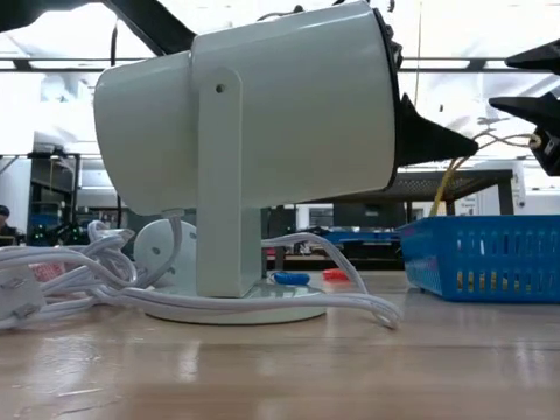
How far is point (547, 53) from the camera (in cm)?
33.3
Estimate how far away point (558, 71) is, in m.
0.409
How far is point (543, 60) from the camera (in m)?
0.329
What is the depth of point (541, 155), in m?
0.412
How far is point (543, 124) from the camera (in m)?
0.362
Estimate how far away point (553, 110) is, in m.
0.365
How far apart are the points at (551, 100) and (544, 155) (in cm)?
6.3
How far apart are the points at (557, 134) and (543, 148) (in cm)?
6.8
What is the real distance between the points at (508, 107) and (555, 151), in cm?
8.9
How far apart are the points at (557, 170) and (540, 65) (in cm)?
11.8
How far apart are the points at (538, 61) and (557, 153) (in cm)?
12.5
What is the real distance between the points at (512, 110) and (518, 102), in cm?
1.4
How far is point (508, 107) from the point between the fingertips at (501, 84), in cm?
2.4
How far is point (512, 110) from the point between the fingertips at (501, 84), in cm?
2.8
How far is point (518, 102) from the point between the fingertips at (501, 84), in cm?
3.1
